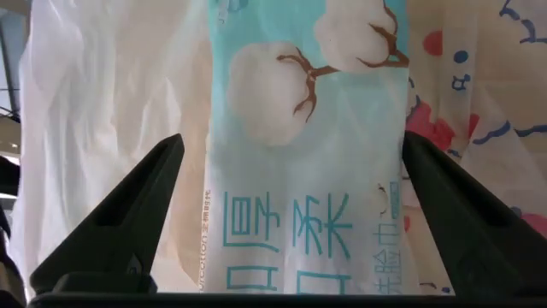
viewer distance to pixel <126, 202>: 8.9 cm.
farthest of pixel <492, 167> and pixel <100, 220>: Pixel <492, 167>.
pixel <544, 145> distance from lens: 13.6 cm.
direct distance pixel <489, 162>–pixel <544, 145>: 2.4 cm.
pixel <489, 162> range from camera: 14.3 cm.
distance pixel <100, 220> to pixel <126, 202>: 1.0 cm.
